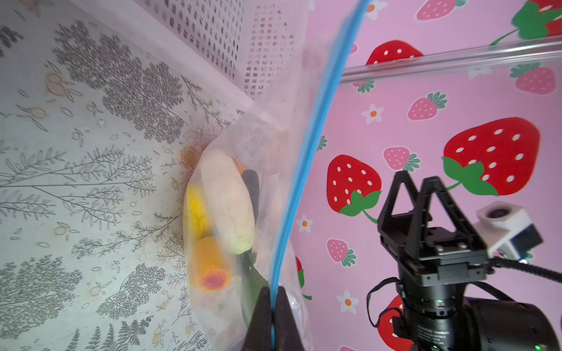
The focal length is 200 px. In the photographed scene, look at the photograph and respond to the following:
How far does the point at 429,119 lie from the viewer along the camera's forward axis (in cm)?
55.1

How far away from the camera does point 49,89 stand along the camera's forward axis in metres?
0.167

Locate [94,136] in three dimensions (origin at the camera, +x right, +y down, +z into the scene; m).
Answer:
(-0.177, -0.045, 0.196)

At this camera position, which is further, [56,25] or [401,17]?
[401,17]

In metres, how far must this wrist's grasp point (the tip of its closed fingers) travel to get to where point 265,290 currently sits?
0.009

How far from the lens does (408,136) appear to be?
571mm

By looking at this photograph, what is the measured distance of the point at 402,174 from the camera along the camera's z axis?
269mm

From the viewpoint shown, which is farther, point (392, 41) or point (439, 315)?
point (392, 41)

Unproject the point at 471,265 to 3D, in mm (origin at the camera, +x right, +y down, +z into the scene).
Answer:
(203, 77, 200)

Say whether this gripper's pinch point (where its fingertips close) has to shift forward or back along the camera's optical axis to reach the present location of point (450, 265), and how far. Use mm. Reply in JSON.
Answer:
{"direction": "forward", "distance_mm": 106}

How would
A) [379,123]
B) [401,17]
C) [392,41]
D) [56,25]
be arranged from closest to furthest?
[56,25] → [401,17] → [392,41] → [379,123]

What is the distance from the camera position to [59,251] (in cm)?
18.3

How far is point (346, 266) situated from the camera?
0.612 meters

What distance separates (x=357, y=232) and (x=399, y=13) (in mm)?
531

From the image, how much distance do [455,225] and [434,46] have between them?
54.7 cm

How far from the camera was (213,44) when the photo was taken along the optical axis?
0.995 ft

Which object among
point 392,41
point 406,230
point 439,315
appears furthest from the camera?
point 392,41

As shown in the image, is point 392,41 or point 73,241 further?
point 392,41

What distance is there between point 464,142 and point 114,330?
2.568 ft

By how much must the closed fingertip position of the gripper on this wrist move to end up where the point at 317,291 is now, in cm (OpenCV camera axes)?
(14.7, 28.0, 55.4)

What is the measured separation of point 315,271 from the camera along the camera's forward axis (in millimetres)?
657

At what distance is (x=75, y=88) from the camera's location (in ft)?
0.592

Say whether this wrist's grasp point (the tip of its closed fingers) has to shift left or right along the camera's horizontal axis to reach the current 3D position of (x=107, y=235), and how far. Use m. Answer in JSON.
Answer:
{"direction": "left", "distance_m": 0.180}

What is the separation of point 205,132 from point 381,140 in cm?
53.2

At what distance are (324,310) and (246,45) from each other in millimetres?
704

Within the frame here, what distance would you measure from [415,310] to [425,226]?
0.380ft

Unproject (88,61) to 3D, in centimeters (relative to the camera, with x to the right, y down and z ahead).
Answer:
(-17.4, -10.9, 18.6)
